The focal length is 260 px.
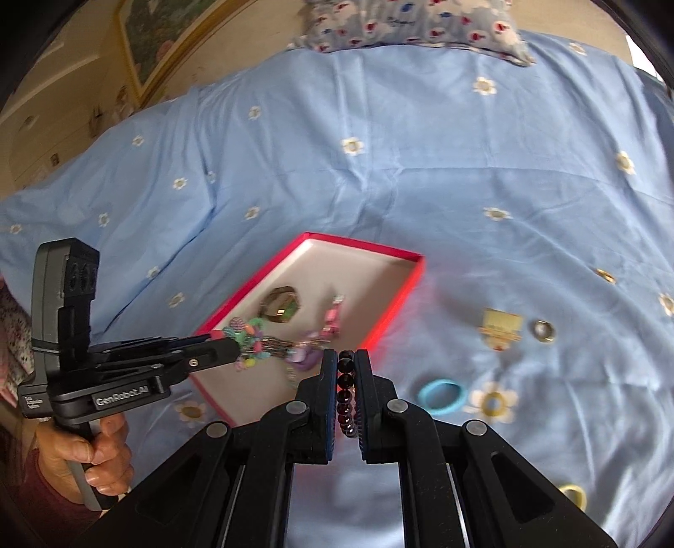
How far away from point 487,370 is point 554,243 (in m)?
0.221

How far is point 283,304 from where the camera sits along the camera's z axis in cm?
32.1

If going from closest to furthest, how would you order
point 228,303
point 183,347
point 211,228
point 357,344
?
point 183,347 < point 357,344 < point 228,303 < point 211,228

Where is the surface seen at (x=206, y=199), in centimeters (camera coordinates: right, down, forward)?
(-45.7, -30.1, 74.4)

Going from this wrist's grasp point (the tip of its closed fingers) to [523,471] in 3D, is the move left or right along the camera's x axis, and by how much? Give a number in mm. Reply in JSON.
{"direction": "right", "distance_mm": 44}

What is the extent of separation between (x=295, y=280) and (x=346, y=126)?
14.43 inches

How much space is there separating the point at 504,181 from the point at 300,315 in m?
0.416

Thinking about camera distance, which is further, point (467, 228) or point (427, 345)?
point (467, 228)

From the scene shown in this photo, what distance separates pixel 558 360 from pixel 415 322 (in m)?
0.164

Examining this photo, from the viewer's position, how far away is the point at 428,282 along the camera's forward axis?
31.5cm

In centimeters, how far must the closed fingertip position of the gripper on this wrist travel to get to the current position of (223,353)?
9.8

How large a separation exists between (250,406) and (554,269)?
15.48 inches

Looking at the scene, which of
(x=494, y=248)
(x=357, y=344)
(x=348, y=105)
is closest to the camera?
(x=357, y=344)

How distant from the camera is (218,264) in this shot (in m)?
0.525

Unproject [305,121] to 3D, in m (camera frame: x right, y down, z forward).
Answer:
(-0.087, -0.393, 0.514)

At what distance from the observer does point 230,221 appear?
0.683m

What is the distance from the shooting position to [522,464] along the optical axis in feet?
0.137

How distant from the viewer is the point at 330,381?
90mm

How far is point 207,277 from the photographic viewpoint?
0.509 meters

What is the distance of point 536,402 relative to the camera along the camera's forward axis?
0.534 ft

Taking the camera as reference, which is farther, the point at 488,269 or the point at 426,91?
the point at 426,91

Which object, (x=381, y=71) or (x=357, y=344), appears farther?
(x=381, y=71)

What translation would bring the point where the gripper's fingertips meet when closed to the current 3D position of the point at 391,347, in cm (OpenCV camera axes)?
(5.0, 2.3, 13.2)

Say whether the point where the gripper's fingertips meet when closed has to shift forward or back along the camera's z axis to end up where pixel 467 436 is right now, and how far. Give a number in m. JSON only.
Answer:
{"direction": "back", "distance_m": 0.073}

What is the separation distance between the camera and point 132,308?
0.530m

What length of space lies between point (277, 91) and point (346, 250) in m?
0.490

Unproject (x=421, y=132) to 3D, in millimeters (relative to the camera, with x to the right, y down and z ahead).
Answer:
(161, -319, 443)
